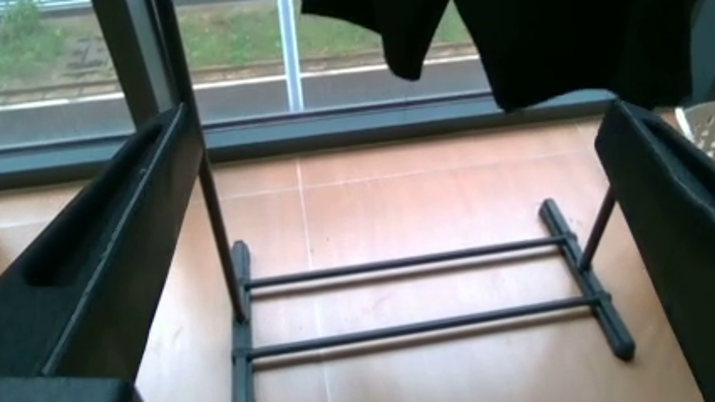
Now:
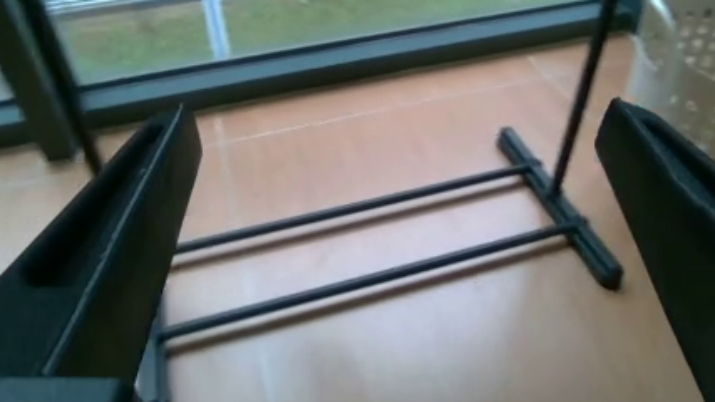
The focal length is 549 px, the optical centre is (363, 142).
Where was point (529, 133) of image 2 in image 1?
[569, 206]
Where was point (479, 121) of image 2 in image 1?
[525, 190]
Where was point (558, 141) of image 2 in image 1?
[593, 218]
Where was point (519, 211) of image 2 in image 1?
[552, 279]
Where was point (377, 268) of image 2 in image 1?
[425, 316]
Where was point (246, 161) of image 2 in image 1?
[321, 208]
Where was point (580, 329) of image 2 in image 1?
[593, 390]
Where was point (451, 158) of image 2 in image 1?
[497, 223]
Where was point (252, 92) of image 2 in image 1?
[328, 146]
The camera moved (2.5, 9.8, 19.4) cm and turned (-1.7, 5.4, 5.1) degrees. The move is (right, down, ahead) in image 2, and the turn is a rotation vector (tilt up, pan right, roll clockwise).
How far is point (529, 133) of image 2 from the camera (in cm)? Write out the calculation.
Same point in image 1: (569, 206)
Lens distortion: small
Corrected for the turn = (569, 206) rotated by (1.7, -5.4, -5.1) degrees = (515, 172)
Shift in y = 172 − 133 = 39 px
Pixels from centre = 172 − 142 = 30 px
Depth = (focal length × move down − pixels from centre × move ahead) ÷ shift = (549 × 9.8 − 30 × 19.4) ÷ 39 = (5380.2 − 582) ÷ 39 = 4798.2 ÷ 39 = 123.0 cm
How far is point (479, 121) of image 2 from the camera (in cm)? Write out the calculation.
Same point in image 1: (525, 190)
Lens distortion: small
Corrected for the turn = (525, 190) rotated by (1.7, -5.4, -5.1) degrees = (473, 161)
Shift in y = 161 − 121 = 40 px
Pixels from centre = 161 − 142 = 19 px
Depth = (focal length × move down − pixels from centre × move ahead) ÷ shift = (549 × 9.8 − 19 × 19.4) ÷ 40 = (5380.2 − 368.6) ÷ 40 = 5011.6 ÷ 40 = 125.3 cm
